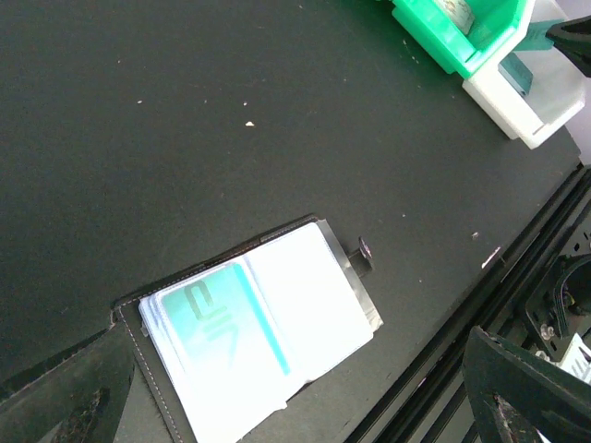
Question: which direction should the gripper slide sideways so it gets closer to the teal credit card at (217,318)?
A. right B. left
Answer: B

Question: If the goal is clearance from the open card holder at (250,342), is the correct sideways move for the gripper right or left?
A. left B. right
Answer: B

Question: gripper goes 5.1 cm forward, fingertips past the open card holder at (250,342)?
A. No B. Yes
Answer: A

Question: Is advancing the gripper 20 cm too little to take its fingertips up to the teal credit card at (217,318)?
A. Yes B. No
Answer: B

